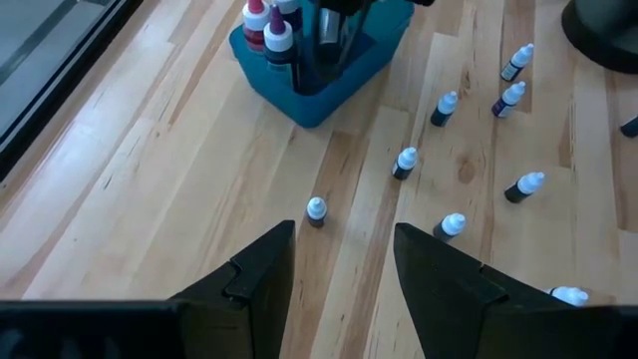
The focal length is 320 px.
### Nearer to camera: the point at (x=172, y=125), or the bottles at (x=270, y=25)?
The closer one is the bottles at (x=270, y=25).

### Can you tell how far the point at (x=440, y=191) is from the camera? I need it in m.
It's about 0.339 meters away.

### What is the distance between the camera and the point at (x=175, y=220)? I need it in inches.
Looks like 12.7 inches.

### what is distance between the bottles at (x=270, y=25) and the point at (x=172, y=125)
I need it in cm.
The distance is about 16.4 centimeters.

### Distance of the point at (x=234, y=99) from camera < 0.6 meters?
Yes.

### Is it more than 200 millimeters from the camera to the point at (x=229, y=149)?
Yes.

